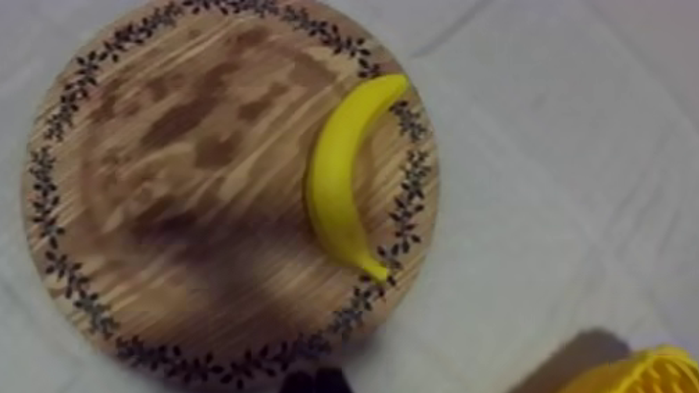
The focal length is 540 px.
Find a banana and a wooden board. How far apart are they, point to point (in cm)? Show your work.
Banana: pixel (331, 200), depth ≈ 35.0 cm
Wooden board: pixel (195, 282), depth ≈ 36.0 cm
Gap in the image plane ≈ 10.7 cm
Depth gap = 36.0 − 35.0 = 1.0 cm
Distance = √(gap in the image plane² + depth gap²) = √(10.7² + 1.0²) = 10.7 cm
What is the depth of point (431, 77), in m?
0.41
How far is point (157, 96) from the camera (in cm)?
37.2
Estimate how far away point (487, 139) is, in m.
0.41
